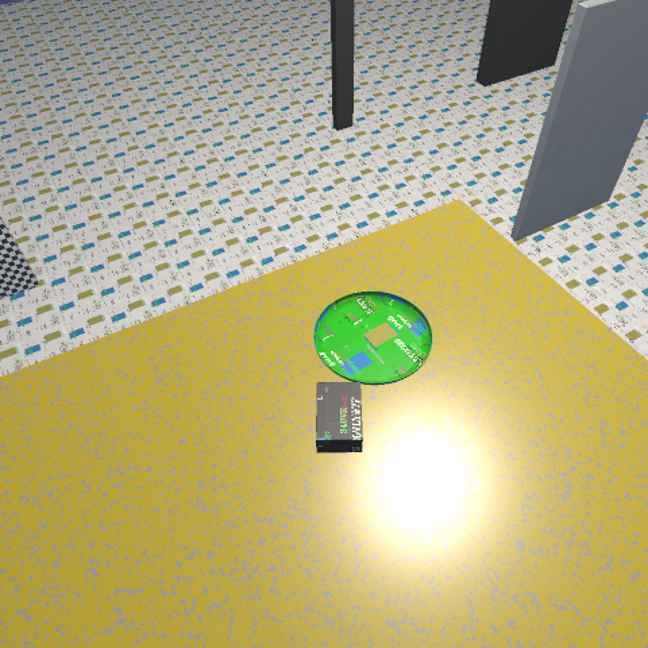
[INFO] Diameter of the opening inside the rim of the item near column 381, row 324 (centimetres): 22 cm
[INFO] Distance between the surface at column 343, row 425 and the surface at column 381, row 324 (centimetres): 26 cm
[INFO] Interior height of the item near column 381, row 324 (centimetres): 2 cm
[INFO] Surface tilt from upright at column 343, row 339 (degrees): 90°
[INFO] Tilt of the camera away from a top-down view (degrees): 41°
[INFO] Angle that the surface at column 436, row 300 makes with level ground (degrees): 0°
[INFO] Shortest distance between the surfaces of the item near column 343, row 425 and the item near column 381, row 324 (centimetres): 1 cm
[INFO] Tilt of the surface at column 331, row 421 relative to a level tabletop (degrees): 0°
